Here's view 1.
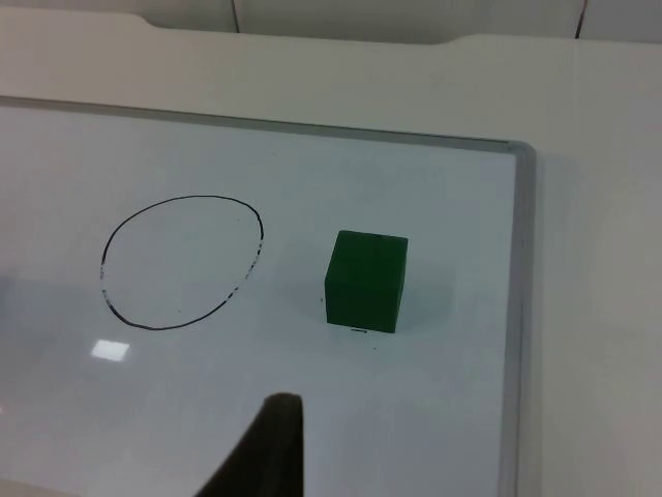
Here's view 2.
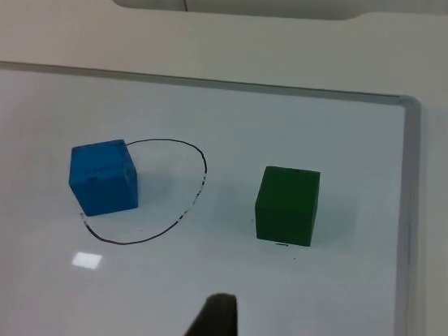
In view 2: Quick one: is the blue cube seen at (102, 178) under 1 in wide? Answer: Nope
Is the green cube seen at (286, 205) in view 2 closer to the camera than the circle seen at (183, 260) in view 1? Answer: Yep
